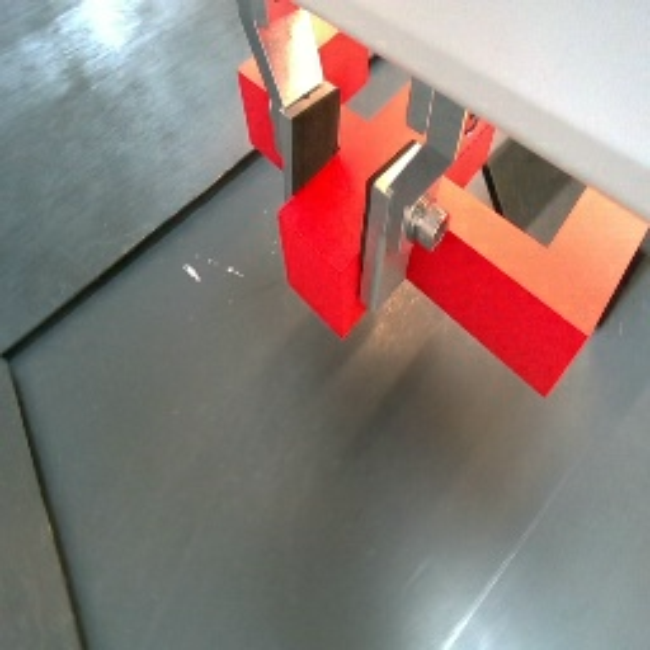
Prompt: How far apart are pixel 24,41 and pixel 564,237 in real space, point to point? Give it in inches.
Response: 12.6 inches

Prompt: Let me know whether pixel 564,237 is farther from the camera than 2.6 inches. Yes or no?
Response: yes

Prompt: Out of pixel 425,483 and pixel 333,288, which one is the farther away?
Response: pixel 425,483

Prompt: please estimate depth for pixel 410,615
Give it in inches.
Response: 6.7 inches

